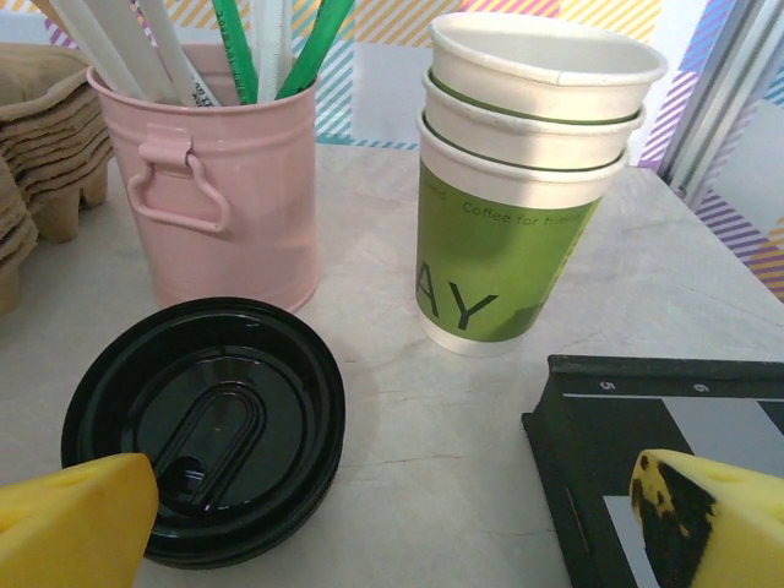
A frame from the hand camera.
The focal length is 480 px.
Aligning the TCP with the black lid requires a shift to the left.
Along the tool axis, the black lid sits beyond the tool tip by 0.067 m.
